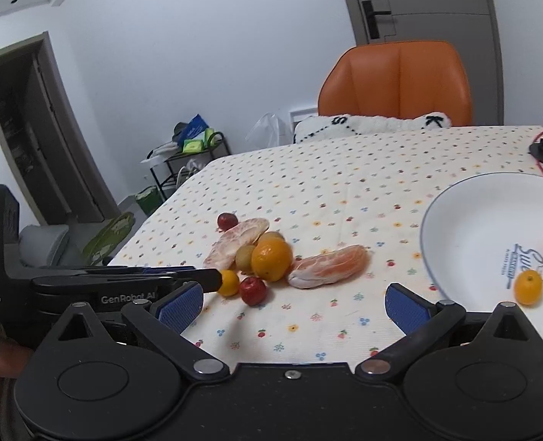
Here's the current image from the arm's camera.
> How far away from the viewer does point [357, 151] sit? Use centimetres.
Point [357, 151] sits about 44.0 cm away.
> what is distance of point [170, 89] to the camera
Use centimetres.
Depth: 185.0 cm.
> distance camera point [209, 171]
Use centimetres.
56.8 cm from the camera.
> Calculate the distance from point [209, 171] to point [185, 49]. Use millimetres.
Somewhere around 1581 mm.
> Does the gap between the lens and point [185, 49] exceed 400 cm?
No
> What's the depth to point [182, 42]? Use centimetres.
I'd say 161.2 cm.
